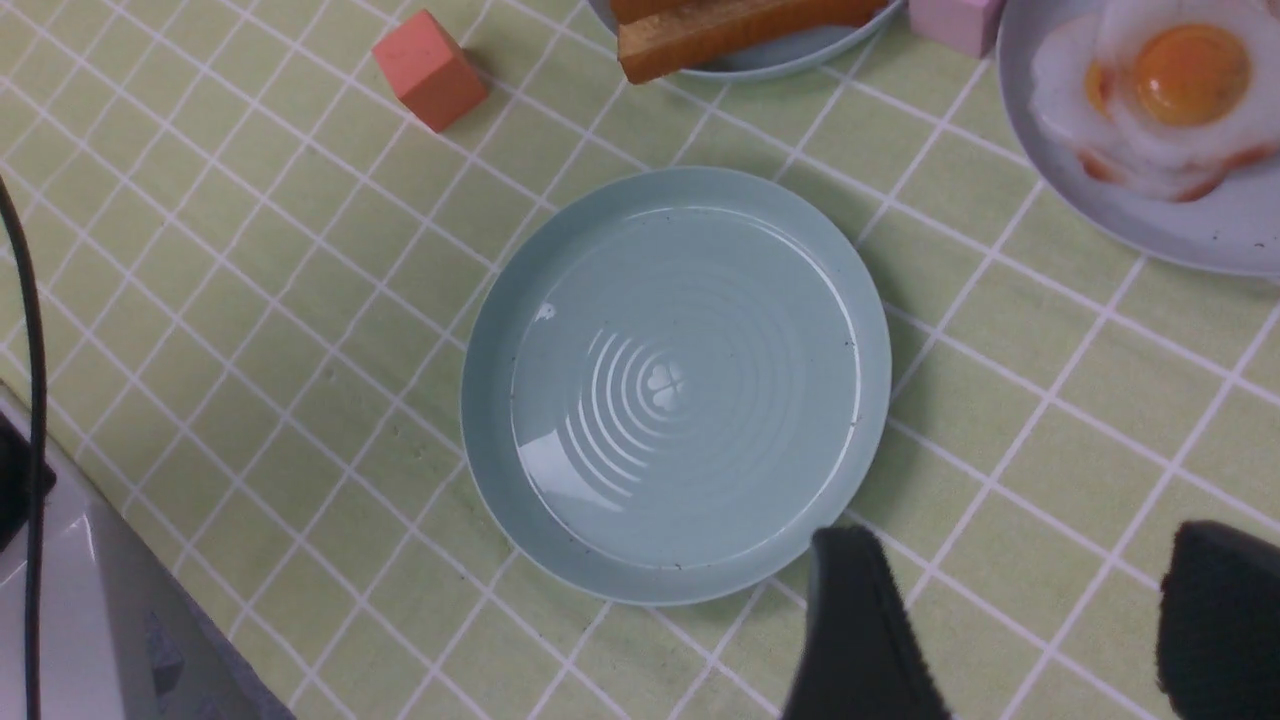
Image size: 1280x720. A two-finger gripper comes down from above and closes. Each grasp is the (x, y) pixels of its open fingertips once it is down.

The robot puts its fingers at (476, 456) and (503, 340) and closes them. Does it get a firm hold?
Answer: No

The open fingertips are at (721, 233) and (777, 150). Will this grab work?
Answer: Yes

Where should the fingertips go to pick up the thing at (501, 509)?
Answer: [[437, 412], [545, 382]]

